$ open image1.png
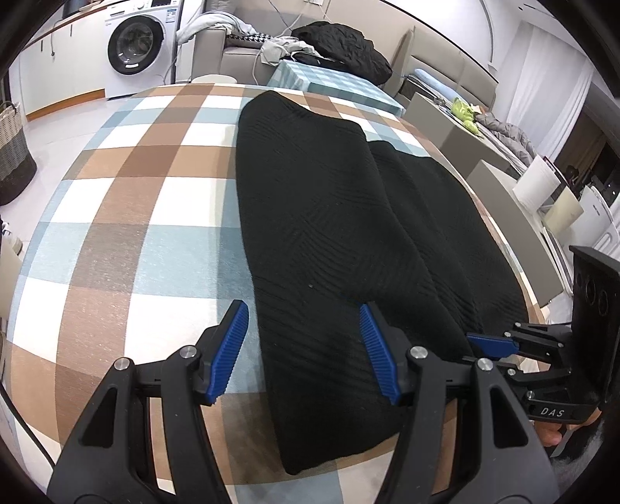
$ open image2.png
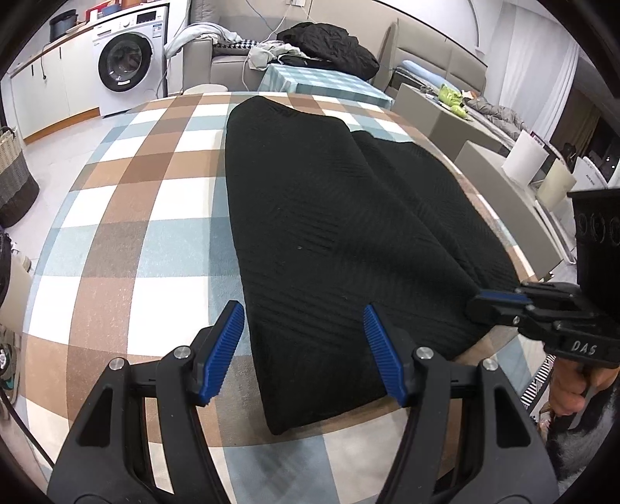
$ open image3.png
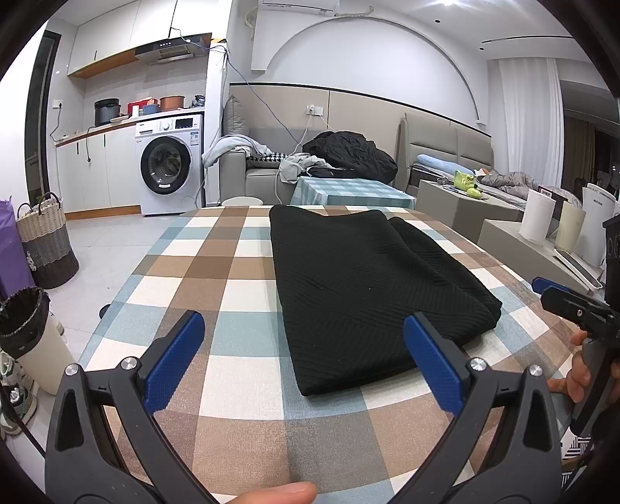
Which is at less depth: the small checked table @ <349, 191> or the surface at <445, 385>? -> The surface at <445, 385>.
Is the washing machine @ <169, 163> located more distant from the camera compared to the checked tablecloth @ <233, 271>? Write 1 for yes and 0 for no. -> 1
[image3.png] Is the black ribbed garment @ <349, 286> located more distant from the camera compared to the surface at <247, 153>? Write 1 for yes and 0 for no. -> 0
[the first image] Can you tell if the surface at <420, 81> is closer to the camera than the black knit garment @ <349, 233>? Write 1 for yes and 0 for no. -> 0
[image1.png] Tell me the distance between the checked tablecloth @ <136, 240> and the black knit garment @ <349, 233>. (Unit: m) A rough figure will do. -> 0.20 metres.
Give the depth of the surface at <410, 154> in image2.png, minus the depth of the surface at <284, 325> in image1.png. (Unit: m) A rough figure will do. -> 0.24 metres.
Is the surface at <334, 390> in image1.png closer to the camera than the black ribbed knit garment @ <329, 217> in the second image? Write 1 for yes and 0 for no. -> 1
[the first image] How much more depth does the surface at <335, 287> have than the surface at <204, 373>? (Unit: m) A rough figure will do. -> 0.11 metres.
